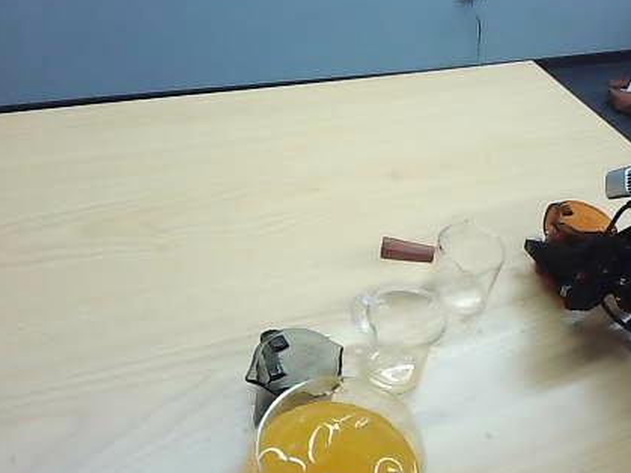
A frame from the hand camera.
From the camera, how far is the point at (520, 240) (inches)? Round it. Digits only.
26

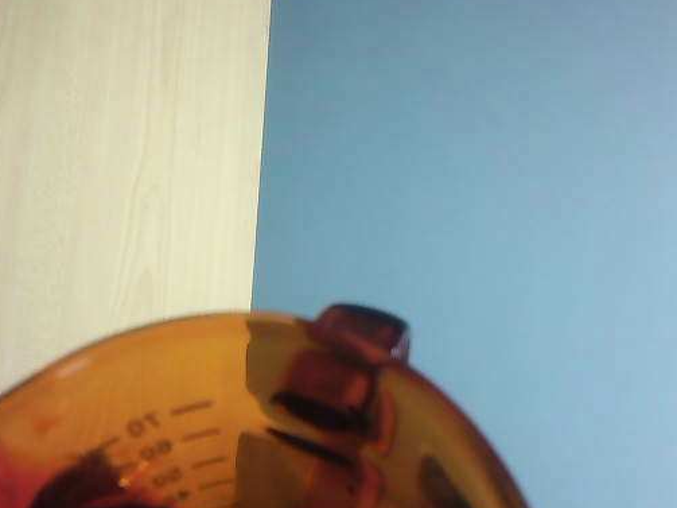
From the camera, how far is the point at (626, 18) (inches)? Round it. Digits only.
22

